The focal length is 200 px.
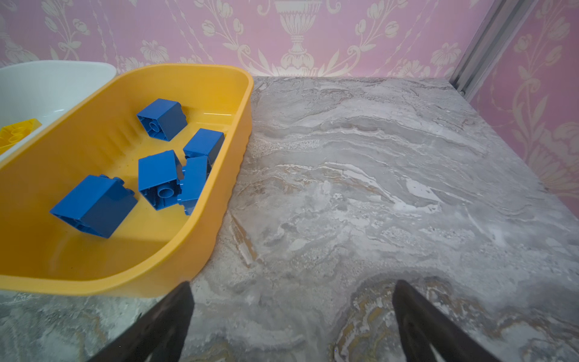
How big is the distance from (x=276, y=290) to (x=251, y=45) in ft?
1.27

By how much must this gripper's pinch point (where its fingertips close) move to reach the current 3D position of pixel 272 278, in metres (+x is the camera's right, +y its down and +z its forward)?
(-0.014, 0.026, 0.067)

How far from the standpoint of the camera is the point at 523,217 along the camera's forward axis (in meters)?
0.20

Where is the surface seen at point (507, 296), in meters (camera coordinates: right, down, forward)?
(0.165, 0.086, 0.154)

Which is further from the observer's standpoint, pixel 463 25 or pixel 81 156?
pixel 463 25

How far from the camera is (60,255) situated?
0.17 m

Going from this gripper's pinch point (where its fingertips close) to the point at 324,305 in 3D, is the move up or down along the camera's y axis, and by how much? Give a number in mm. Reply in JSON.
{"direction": "down", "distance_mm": 39}

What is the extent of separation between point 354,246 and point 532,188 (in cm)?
21.4

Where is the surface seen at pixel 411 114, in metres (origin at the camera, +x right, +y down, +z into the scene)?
(0.178, -0.086, 0.303)

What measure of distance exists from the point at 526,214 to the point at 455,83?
29.8 cm

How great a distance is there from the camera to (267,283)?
6.27 inches

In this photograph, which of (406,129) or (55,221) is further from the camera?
(406,129)

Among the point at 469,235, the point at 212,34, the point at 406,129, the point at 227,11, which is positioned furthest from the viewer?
the point at 212,34

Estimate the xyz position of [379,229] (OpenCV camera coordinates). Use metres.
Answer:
(0.082, 0.046, 0.188)

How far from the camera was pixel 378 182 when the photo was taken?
0.727ft

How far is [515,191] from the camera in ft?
0.71

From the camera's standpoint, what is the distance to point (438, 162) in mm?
243

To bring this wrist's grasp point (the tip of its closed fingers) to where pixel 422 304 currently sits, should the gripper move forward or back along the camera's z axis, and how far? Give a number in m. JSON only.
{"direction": "back", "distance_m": 0.018}

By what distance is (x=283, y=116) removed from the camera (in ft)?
0.98

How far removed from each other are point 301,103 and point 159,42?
11.76 inches

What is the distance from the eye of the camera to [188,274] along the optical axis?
14.2 centimetres

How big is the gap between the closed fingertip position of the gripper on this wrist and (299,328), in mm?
69

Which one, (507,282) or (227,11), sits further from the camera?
(227,11)

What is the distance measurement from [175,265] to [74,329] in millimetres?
99

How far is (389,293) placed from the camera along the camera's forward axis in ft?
0.51

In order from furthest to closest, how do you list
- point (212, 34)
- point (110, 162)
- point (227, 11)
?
point (212, 34), point (227, 11), point (110, 162)

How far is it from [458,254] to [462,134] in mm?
175
